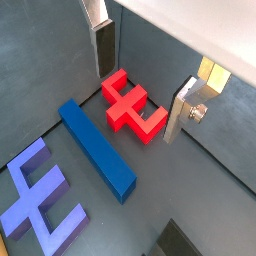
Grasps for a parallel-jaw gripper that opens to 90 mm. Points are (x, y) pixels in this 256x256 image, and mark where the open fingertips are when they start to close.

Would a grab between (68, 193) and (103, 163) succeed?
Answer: No

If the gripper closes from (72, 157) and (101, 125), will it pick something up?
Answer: Yes

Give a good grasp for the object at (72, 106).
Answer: [[85, 170], [110, 140]]

